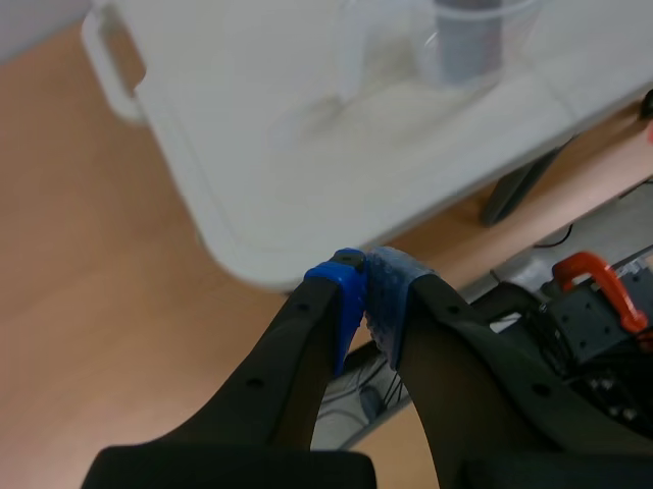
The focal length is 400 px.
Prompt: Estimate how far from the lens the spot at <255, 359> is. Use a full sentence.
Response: The spot at <255, 359> has a depth from the camera of 7.5 centimetres.

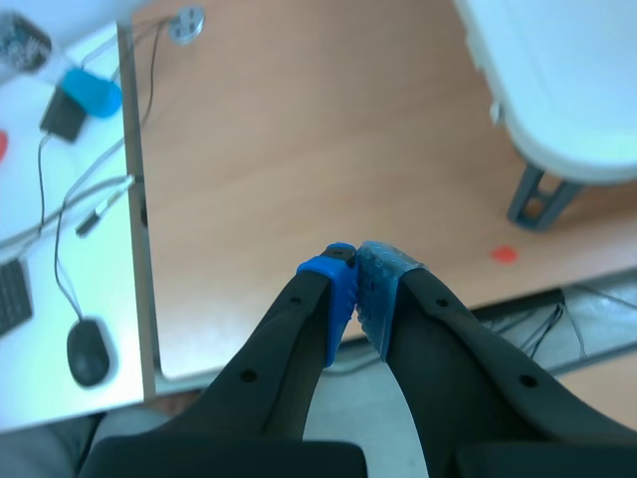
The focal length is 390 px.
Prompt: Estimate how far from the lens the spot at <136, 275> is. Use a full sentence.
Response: The spot at <136, 275> has a depth from the camera of 60.1 centimetres.

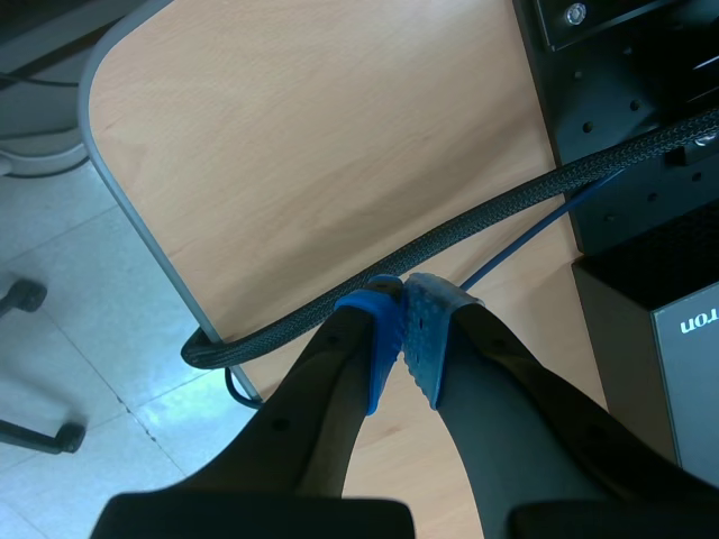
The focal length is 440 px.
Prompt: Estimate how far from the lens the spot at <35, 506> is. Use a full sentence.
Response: The spot at <35, 506> has a depth from the camera of 124.1 centimetres.

